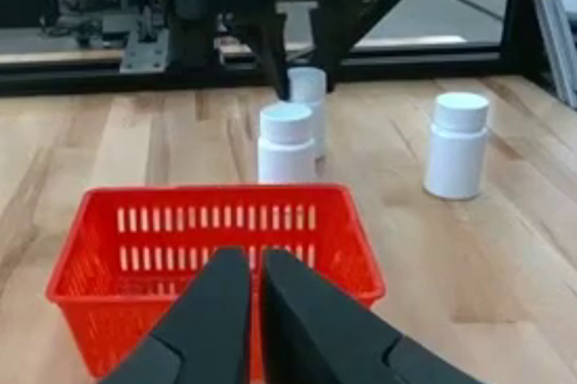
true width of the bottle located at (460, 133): 39 millimeters
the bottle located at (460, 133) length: 78 millimeters
